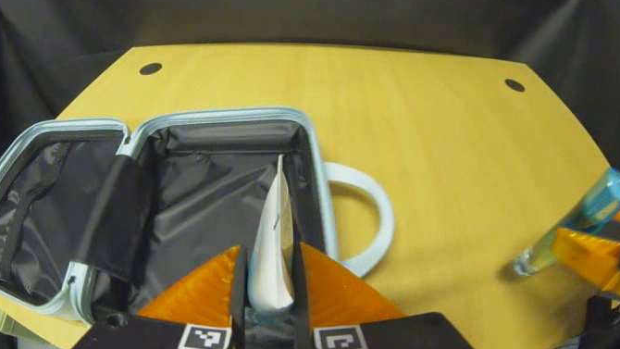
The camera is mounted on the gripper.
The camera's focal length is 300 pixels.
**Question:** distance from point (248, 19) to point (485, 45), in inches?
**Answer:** Close to 23.9 in.

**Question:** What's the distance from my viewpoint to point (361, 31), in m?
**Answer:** Estimated at 0.593 m.

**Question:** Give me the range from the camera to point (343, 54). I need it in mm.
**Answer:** Maybe 607 mm.

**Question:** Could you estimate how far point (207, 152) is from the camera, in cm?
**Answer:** 37.8 cm or so.

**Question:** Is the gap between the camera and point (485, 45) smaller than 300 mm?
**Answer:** no

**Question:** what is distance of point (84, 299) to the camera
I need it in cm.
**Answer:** I'd say 18.4 cm.

